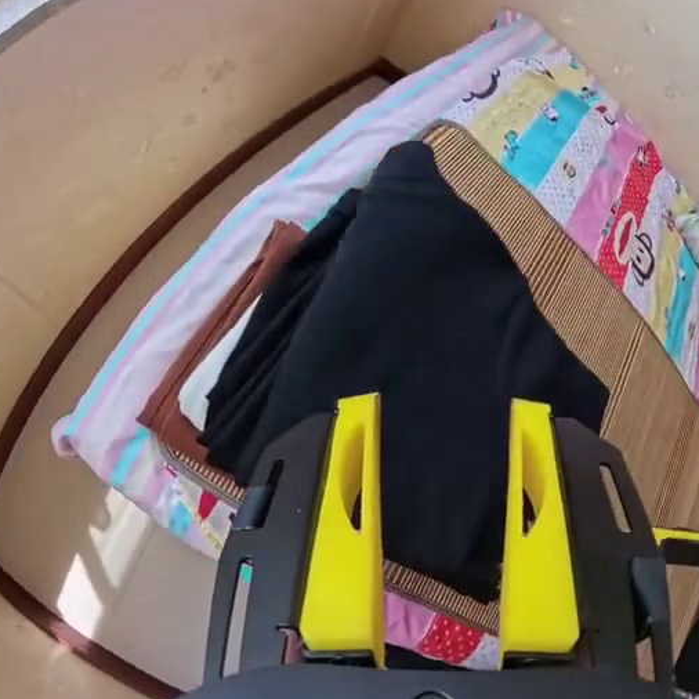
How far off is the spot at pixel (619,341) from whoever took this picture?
83.9cm
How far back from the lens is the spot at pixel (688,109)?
91.6cm
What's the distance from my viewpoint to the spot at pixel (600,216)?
91.4cm
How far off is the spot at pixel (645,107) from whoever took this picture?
103.1cm
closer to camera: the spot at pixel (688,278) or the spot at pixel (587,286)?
the spot at pixel (587,286)
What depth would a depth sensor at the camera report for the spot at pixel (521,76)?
96.2cm
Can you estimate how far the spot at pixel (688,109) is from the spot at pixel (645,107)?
16.8cm
